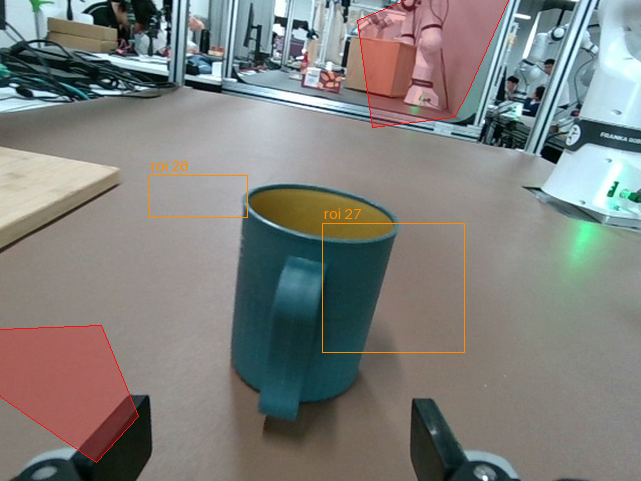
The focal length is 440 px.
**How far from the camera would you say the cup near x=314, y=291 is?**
Approximately 180 millimeters.

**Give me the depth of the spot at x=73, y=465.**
Roughly 107 millimeters from the viewpoint.

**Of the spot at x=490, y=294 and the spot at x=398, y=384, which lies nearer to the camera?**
I'd say the spot at x=398, y=384.

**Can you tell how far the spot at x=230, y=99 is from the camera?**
1380 millimeters.

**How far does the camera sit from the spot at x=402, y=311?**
Close to 341 millimeters.

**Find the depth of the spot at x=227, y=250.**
Depth: 383 millimeters.

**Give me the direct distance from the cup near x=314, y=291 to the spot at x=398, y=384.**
Somewhere around 114 millimeters.

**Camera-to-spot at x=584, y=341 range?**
Close to 350 millimeters.

